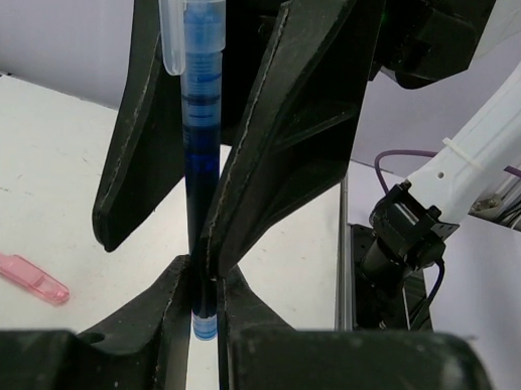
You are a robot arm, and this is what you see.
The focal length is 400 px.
Q: Is the pink pen at (16, 268) less than 6 in away from the gripper tips or not?
A: No.
Q: Is the blue pen at (190, 1) less than 8 in away from the gripper tips or not?
A: Yes.
